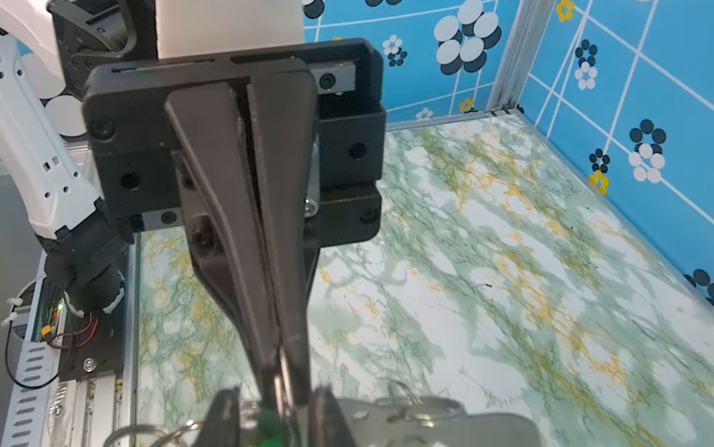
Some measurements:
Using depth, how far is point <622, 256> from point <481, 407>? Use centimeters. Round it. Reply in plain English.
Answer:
In the real scene, point <622, 256> and point <481, 407> are separated by 25 cm, point to point.
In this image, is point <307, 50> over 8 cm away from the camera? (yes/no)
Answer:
Yes
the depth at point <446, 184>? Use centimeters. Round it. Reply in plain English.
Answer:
The depth at point <446, 184> is 62 cm.
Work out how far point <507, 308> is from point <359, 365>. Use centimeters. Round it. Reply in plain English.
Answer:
The Euclidean distance from point <507, 308> to point <359, 365> measures 17 cm.
